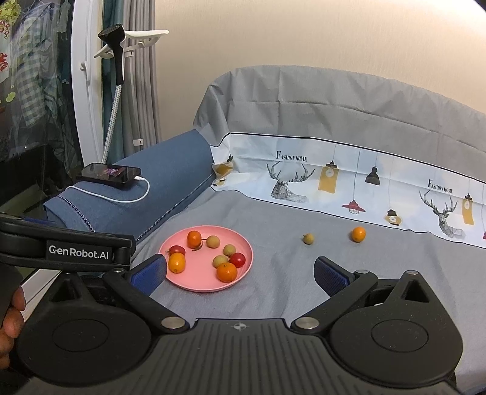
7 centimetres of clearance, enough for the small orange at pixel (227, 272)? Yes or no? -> Yes.
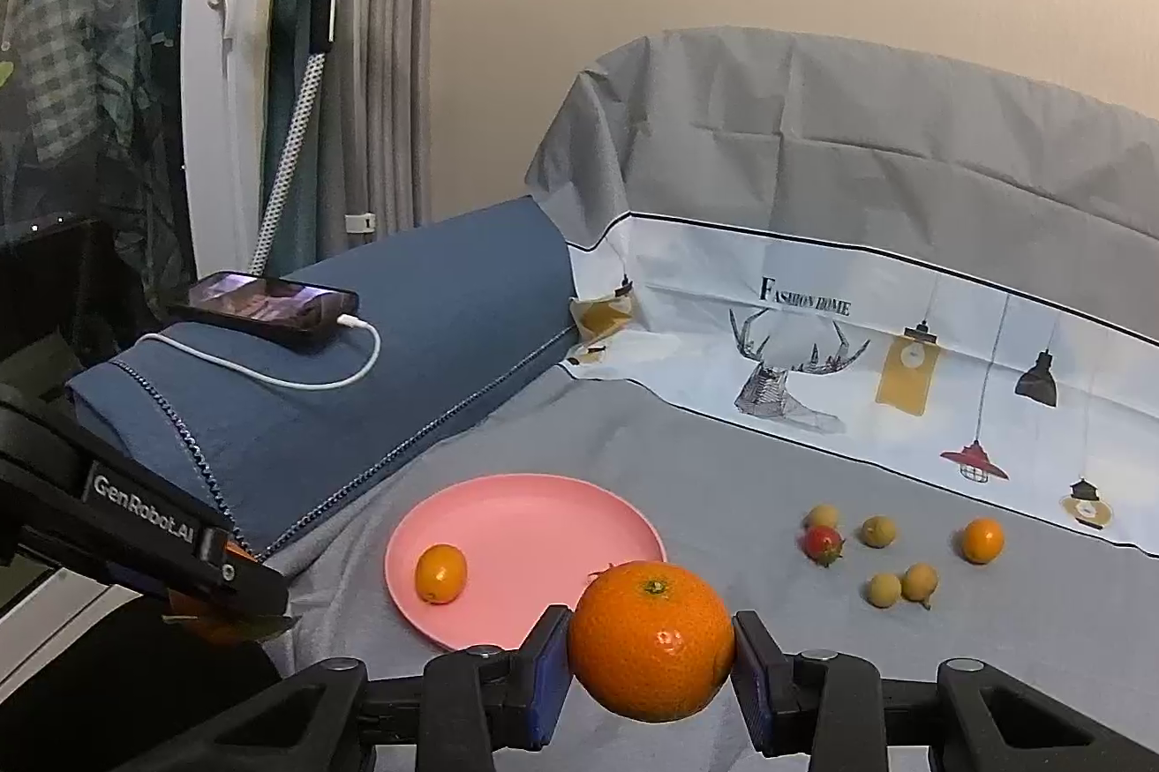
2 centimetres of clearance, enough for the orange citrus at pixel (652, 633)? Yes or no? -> No.
